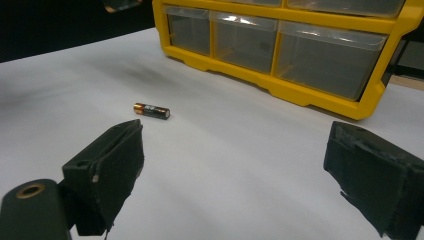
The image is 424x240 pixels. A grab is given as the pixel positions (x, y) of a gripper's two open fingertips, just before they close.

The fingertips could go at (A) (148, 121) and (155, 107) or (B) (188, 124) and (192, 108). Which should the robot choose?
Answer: A

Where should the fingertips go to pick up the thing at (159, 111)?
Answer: [[153, 127], [173, 106]]

